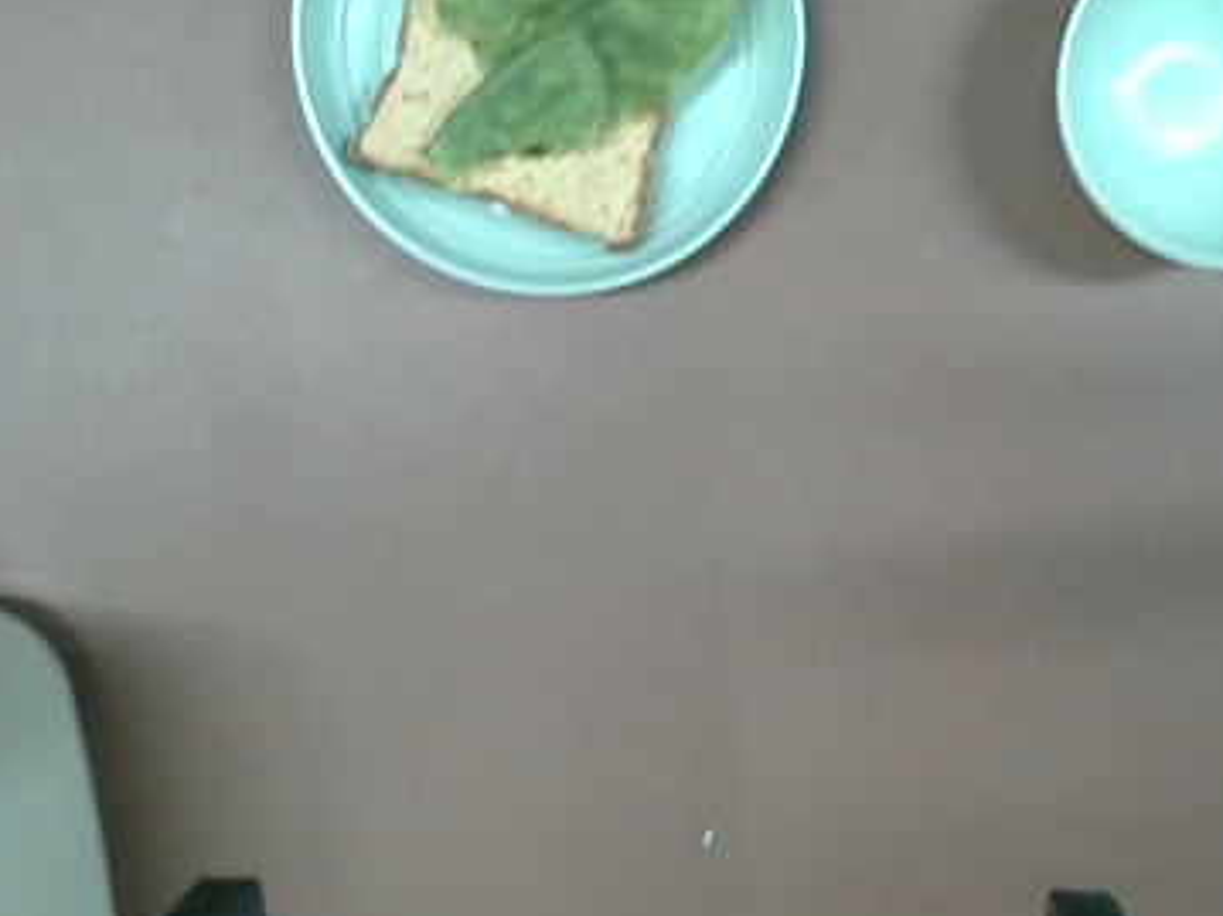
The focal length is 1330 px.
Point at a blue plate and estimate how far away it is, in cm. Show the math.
Location: (734, 110)
Opposite edges: (294, 32), (805, 32)
Span in pixels = 805 - 294 = 511 px
True span: about 19.9 cm
Distance = focal length * true span / span in pixels = 1330 * 19.9 / 511 = 51.8 cm
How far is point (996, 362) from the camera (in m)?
0.549
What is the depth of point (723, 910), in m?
0.572
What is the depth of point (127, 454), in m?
0.545
